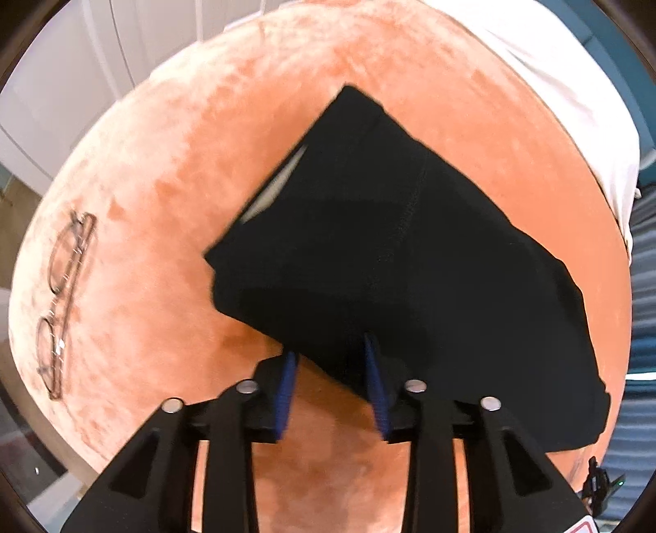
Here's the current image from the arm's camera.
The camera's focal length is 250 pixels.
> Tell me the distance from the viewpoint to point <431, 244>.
Maybe 16.0 centimetres.
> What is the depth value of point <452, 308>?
Close to 15.7 centimetres.
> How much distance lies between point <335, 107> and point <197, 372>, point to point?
roughly 21.0 centimetres
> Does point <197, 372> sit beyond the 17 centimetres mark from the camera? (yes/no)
no
